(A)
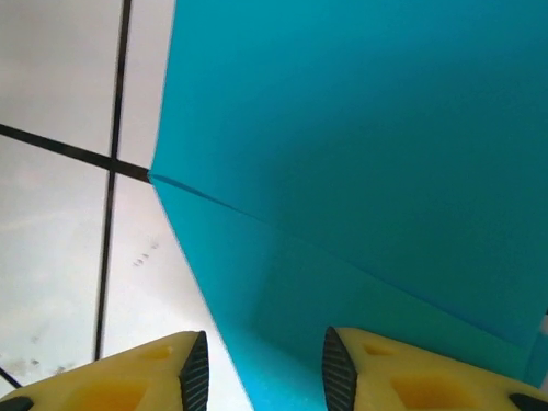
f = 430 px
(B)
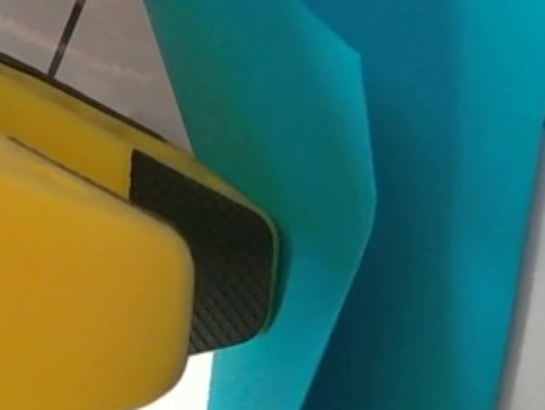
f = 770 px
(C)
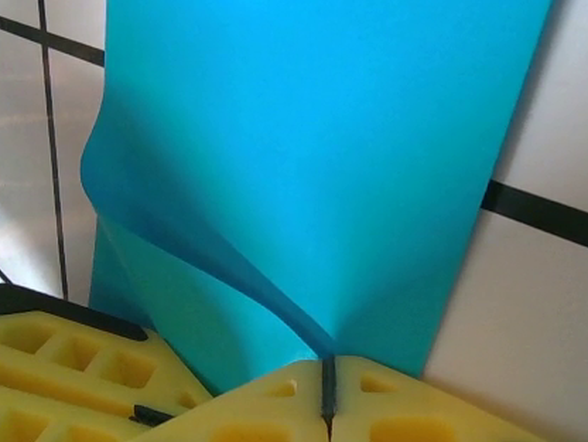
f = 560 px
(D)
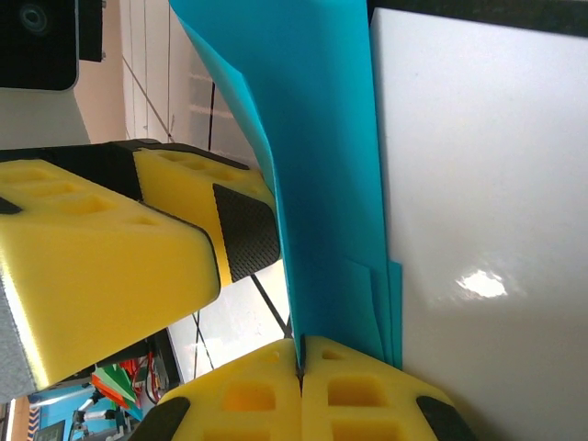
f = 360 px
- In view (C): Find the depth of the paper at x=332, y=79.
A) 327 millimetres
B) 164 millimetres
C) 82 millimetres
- C
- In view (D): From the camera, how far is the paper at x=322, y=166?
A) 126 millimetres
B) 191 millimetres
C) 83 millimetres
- C
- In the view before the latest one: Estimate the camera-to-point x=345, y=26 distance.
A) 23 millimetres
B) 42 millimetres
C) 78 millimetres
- C
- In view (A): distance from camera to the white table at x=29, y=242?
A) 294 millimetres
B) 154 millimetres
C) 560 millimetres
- B
